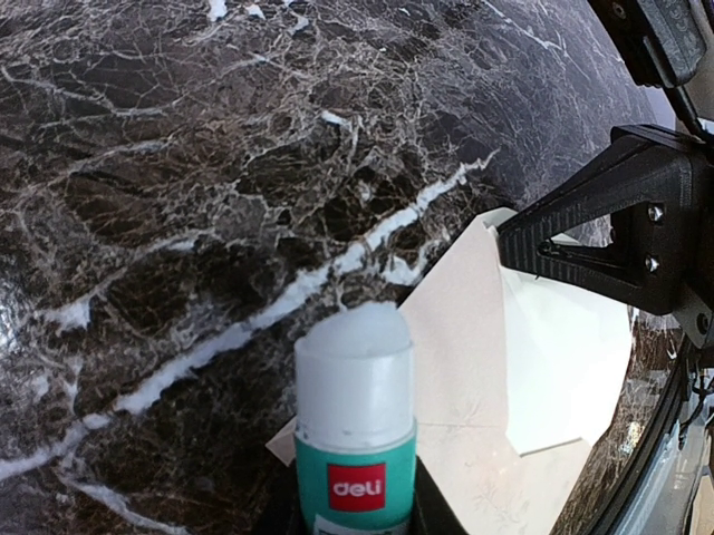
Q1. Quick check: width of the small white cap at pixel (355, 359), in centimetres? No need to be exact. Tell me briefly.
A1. Looks like 2 cm.

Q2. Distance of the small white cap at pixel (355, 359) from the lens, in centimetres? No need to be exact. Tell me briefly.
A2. 6 cm or so.

